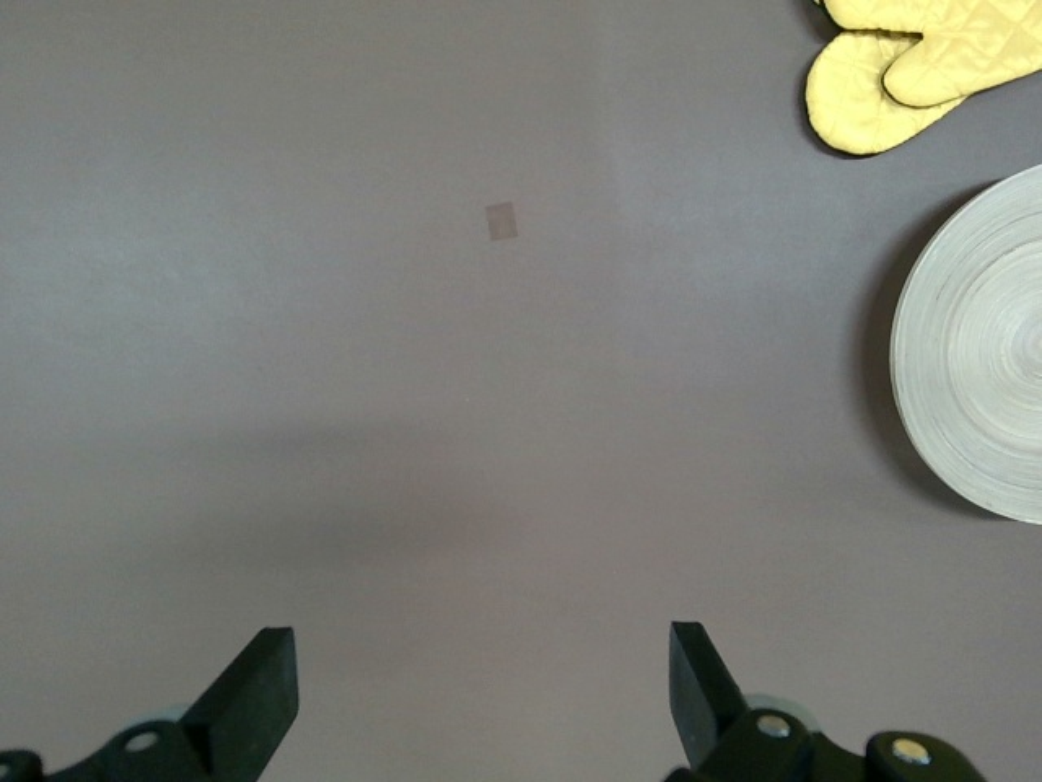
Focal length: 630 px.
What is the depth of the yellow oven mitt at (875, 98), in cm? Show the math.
Physical span ~ 9.9 cm
Edges: (833, 40), (905, 139)
Apparent span = sqrt((905 - 833)**2 + (139 - 40)**2) = 122 px
Depth = focal length * physical span / apparent span = 630 * 9.9 / 122 = 51.1 cm
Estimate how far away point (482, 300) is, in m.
0.55
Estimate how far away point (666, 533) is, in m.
0.57
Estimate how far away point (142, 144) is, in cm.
54.3
